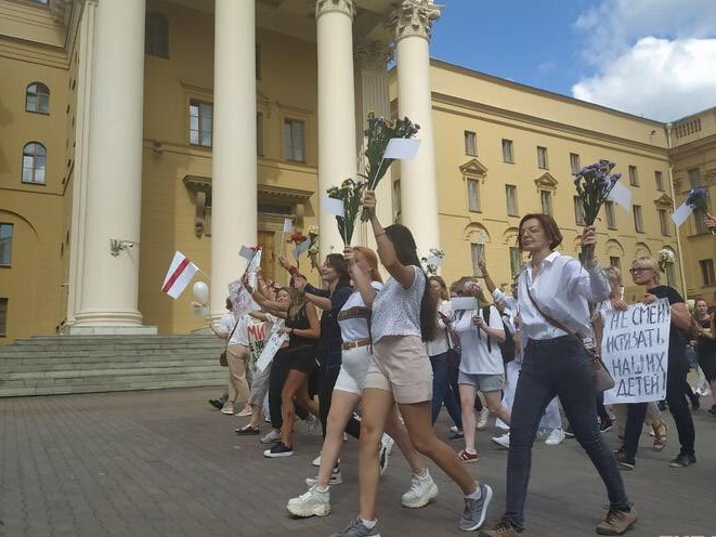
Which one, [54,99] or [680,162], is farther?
[680,162]

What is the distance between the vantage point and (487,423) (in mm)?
9792

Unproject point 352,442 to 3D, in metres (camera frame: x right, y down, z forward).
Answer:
(-0.07, 2.30, 8.17)

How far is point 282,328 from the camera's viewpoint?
23.4ft

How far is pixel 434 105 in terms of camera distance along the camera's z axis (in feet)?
115

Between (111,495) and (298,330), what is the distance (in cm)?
247

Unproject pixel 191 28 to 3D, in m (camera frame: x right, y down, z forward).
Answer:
(-7.35, -10.58, 27.17)

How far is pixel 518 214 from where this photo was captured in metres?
37.3

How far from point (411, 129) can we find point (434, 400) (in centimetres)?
398

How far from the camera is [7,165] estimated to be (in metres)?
27.2

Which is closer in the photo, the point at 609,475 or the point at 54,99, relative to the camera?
the point at 609,475

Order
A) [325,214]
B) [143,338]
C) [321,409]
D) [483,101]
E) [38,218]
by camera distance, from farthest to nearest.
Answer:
[483,101] > [38,218] > [325,214] > [143,338] > [321,409]

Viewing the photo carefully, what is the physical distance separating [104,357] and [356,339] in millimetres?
13626

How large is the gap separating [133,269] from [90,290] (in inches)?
54.7

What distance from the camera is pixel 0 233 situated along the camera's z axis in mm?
26757

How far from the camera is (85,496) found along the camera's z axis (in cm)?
522

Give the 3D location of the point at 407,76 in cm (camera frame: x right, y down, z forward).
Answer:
(210, -809, 2592)

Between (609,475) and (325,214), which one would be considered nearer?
(609,475)

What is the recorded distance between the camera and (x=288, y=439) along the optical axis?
7062 millimetres

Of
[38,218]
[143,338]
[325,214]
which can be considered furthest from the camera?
[38,218]

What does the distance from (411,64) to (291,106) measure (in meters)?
6.29

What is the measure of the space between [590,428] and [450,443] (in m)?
4.29

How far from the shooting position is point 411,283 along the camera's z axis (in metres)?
4.17
